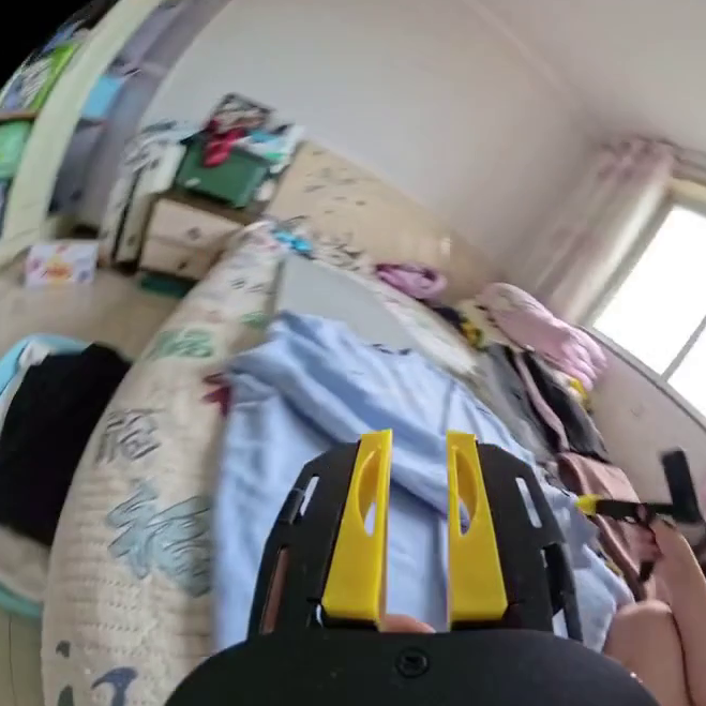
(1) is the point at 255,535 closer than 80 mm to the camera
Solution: No
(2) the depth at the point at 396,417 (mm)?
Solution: Around 400 mm
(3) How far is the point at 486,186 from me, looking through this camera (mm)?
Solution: Around 2246 mm
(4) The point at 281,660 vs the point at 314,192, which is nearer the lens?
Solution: The point at 281,660
